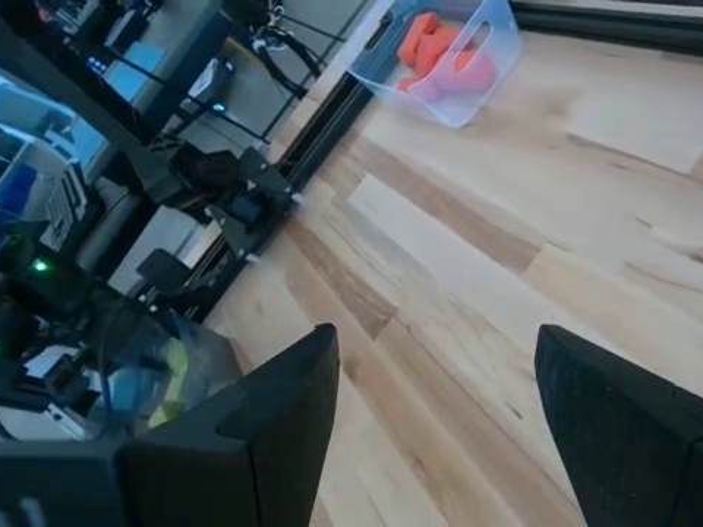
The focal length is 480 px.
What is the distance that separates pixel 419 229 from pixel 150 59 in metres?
0.840

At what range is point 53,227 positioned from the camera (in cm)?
116.9

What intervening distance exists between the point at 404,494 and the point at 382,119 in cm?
44.6

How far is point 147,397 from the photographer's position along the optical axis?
2.262 feet

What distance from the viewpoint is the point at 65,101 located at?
1.798 feet

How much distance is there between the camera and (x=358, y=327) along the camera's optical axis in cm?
48.6

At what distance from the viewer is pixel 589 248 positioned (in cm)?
35.0

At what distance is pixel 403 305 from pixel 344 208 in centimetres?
18.1

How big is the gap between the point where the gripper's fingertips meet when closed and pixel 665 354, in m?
0.256

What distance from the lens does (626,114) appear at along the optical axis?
376 mm

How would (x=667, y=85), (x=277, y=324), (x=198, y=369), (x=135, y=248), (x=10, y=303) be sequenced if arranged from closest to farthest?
(x=667, y=85), (x=10, y=303), (x=198, y=369), (x=277, y=324), (x=135, y=248)

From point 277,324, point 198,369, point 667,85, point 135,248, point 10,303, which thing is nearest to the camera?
point 667,85

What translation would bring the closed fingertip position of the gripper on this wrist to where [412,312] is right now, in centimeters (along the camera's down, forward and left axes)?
(2.7, 33.8, -3.8)

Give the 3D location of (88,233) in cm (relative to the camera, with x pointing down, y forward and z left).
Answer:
(-6.3, 104.6, 55.0)

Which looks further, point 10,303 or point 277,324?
point 277,324

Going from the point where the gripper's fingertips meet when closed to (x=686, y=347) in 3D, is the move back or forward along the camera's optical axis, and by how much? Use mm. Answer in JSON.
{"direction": "forward", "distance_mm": 171}

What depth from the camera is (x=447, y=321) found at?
414 mm

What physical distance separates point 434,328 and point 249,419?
368 millimetres

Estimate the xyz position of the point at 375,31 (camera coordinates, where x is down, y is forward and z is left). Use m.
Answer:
(-0.309, 0.631, -0.033)

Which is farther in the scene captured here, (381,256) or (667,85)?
(381,256)

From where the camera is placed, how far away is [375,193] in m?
0.561

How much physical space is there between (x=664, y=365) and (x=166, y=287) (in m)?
0.483

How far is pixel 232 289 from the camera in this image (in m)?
0.695

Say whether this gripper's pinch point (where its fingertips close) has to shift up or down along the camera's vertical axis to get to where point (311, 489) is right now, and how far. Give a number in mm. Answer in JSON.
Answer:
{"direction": "down", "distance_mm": 20}

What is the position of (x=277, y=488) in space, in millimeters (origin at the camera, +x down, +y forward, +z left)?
(32, 67, 10)

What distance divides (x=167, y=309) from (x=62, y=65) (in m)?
0.282

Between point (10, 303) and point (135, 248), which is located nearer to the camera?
point (10, 303)
